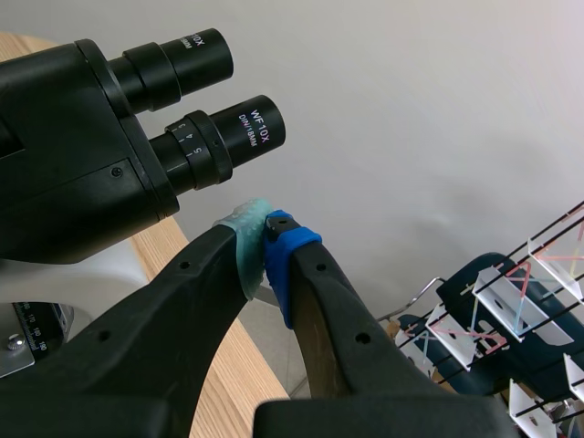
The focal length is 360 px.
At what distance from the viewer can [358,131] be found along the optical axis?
1.017 meters

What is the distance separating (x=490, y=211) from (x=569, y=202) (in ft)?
0.687

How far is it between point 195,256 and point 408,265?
129.4 centimetres

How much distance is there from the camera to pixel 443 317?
1003 mm

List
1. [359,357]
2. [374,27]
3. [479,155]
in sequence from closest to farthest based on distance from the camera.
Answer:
[359,357] < [374,27] < [479,155]

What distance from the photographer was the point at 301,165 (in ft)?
3.678

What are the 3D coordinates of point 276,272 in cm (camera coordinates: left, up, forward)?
(0.6, -1.6, 10.6)

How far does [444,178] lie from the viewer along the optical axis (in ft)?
3.501

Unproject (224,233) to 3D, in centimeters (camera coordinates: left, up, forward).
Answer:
(2.1, -0.5, 10.4)

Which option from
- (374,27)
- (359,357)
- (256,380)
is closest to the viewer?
(359,357)

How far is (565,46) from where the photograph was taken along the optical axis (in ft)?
2.650

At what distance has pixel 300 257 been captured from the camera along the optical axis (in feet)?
0.306

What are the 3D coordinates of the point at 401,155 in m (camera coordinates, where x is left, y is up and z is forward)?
(-0.304, 0.180, 1.044)

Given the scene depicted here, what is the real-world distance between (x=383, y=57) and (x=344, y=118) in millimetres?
187

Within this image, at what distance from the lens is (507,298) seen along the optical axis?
2.909 ft

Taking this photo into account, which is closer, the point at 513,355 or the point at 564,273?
the point at 564,273

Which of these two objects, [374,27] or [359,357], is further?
[374,27]

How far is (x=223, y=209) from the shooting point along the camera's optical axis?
1268 millimetres

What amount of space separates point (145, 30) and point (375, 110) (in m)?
0.627

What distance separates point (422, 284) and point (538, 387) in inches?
18.02

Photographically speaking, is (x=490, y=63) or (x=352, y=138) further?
(x=352, y=138)

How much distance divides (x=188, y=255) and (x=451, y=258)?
1283mm

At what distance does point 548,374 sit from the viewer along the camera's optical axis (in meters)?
0.974
